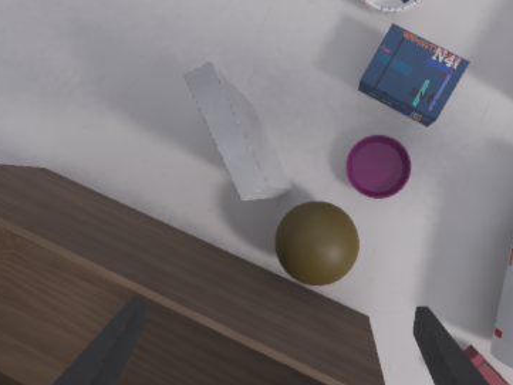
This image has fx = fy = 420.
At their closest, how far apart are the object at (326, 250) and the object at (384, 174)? 2.3 cm.
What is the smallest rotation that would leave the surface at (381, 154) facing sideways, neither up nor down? 90 degrees.
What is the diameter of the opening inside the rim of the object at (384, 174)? 5.0 cm.
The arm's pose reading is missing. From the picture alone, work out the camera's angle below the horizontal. 79 degrees.
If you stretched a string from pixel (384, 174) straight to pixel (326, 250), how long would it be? 9.7 cm.
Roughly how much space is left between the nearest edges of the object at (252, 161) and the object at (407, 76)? 8.8 cm.
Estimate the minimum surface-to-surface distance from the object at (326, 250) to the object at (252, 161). 1.5 cm.
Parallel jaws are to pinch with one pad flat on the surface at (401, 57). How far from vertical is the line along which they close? 0 degrees.
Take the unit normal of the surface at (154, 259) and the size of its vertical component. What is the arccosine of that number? 90 degrees.
